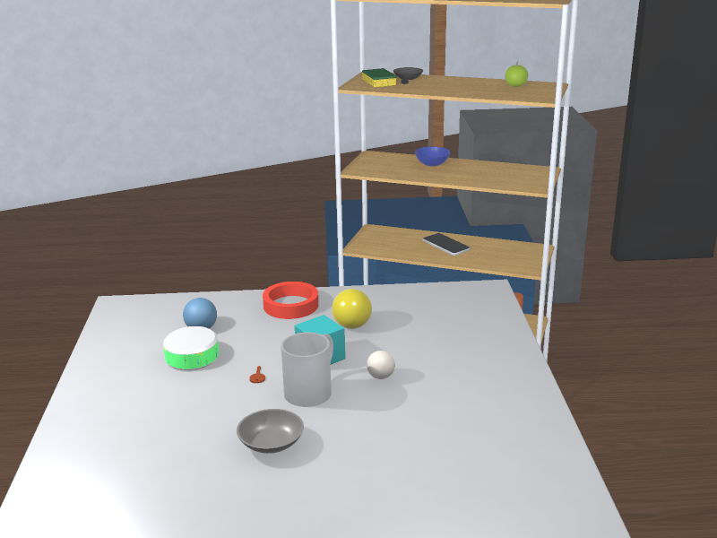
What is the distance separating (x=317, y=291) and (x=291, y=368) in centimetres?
31.6

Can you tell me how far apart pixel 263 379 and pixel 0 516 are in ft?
1.349

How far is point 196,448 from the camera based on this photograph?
1.177m

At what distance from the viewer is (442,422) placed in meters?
1.220

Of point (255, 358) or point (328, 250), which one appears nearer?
point (255, 358)

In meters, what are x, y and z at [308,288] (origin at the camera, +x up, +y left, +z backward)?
(-0.034, 0.088, -1.553)

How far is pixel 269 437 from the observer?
1.191m

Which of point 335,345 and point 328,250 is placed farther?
point 328,250

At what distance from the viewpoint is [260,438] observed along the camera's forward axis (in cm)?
118.9

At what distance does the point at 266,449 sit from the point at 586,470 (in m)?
0.412

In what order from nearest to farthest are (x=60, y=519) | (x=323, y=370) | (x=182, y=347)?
(x=60, y=519)
(x=323, y=370)
(x=182, y=347)

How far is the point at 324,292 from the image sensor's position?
1.587 meters

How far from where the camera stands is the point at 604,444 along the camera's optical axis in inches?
99.01

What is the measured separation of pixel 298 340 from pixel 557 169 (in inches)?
55.18

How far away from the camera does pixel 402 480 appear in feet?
3.643

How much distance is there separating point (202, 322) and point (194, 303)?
3.4 cm

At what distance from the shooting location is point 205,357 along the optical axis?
1354 mm

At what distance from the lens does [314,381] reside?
1.245m

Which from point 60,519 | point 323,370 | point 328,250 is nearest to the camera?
point 60,519

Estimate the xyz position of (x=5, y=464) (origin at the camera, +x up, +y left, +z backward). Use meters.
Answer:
(-0.553, 0.997, -2.479)

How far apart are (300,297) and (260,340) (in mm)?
162

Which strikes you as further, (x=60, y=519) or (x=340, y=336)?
(x=340, y=336)

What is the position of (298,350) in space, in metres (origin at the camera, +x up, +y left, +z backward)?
(-0.120, 0.088, -1.294)
